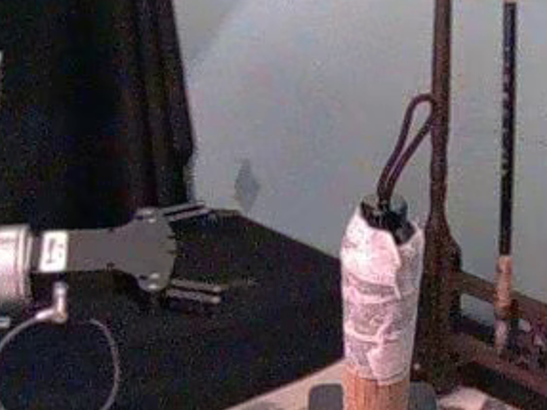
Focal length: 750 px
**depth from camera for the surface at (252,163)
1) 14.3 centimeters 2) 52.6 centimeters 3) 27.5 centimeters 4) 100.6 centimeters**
4)

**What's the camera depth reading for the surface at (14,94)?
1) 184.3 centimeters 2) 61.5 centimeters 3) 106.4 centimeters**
3)

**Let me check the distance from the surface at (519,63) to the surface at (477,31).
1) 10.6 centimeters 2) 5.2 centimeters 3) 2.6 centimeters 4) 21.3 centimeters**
2)

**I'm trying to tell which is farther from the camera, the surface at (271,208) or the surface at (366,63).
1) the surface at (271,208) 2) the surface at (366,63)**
1)

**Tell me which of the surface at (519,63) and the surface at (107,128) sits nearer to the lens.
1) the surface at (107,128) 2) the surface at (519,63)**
2)

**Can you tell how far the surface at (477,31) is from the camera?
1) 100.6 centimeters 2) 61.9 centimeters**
2)

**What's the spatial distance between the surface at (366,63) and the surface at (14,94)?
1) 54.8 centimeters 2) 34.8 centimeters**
1)

